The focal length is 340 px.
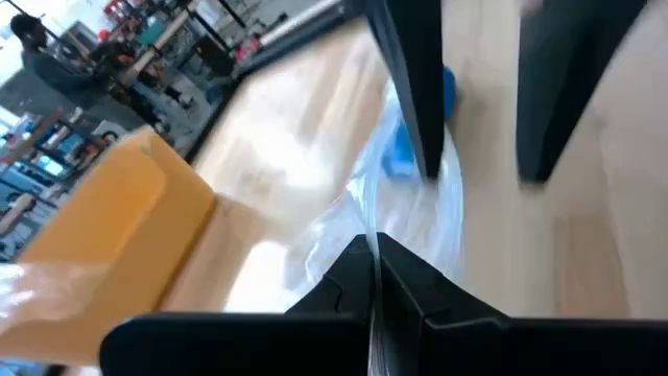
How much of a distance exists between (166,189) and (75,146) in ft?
14.145

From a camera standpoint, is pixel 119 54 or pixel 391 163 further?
pixel 119 54

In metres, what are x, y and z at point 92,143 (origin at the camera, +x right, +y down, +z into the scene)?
(-2.776, -0.538, 3.812)

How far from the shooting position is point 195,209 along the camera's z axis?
430 millimetres

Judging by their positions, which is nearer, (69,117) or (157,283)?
(157,283)

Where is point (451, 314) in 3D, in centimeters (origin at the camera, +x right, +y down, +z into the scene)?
(2.0, 2.1, 5.8)

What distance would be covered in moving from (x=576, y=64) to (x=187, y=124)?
430.3cm

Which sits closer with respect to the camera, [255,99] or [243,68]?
[255,99]

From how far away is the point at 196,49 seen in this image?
374.8 cm

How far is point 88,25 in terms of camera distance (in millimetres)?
3680

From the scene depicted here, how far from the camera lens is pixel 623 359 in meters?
0.035

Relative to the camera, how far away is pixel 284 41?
2.185 feet

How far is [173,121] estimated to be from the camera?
386.2cm

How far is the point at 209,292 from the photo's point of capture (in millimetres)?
351

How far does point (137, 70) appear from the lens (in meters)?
3.352

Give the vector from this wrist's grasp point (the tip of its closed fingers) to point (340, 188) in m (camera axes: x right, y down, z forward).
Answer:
(-0.006, -0.021, 0.215)

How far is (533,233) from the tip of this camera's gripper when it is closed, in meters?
0.137

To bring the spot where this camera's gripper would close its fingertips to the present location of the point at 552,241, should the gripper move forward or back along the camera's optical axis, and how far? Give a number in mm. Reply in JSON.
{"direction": "forward", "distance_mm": 79}

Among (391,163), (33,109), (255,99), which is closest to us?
(391,163)

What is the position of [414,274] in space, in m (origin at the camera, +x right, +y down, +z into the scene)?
(0.017, 0.019, 0.075)

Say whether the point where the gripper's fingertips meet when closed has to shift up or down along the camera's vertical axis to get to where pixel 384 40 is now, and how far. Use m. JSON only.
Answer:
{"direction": "up", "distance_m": 0.067}

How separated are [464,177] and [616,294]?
0.114 m

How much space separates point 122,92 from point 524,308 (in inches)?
172.44

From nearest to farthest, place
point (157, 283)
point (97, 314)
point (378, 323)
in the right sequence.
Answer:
point (378, 323) < point (97, 314) < point (157, 283)

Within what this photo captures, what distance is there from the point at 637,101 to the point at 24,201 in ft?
15.220

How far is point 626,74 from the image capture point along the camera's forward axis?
0.724 ft

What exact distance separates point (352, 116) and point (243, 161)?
0.190m
